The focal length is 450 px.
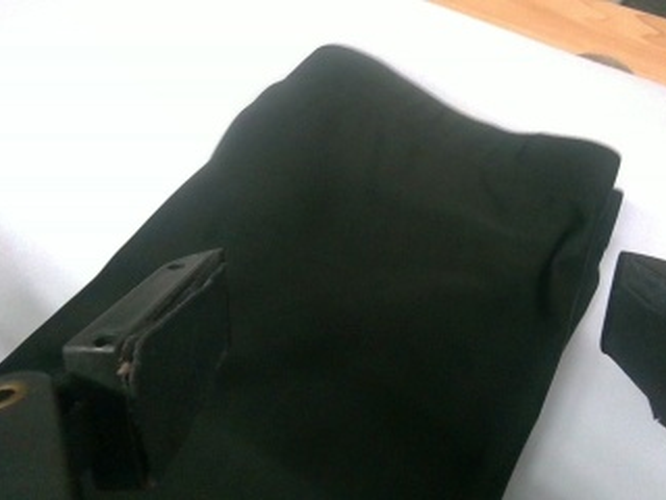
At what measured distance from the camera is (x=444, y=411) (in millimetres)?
149

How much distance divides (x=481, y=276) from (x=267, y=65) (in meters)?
0.183

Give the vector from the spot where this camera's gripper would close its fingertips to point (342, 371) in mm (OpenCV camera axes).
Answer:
(-14, 37, 49)

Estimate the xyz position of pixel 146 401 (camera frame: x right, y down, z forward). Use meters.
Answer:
(-0.026, 0.021, 0.066)

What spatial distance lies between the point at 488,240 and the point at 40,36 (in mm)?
314

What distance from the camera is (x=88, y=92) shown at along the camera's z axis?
0.271 meters

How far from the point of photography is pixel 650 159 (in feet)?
0.680

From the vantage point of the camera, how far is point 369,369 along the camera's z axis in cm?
15.9

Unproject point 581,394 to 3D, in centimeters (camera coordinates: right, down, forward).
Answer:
(8.7, 5.1, 15.1)

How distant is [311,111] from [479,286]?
11.8cm

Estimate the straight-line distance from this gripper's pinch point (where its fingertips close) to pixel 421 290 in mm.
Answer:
62

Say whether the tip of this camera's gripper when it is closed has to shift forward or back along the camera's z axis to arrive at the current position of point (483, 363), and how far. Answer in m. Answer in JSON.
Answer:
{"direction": "forward", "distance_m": 0.042}

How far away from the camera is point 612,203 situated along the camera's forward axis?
0.569 feet

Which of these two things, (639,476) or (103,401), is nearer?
(103,401)

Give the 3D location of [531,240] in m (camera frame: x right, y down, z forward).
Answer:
(0.077, -0.004, 0.169)

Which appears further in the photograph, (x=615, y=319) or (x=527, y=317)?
(x=527, y=317)

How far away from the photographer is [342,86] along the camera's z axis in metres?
0.215

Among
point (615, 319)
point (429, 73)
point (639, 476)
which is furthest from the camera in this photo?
point (429, 73)

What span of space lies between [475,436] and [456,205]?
0.291 feet

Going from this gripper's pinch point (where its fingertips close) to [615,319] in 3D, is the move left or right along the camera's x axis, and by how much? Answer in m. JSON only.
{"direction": "right", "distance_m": 0.038}

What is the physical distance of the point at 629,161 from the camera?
20.8 centimetres

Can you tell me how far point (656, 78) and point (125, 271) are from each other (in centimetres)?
32.1

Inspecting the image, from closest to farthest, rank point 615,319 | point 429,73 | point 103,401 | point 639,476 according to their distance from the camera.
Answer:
point 103,401
point 615,319
point 639,476
point 429,73

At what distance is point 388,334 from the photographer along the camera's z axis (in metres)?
0.164

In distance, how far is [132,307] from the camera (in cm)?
7.4

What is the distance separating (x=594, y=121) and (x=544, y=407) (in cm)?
15.4

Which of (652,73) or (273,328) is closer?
(273,328)
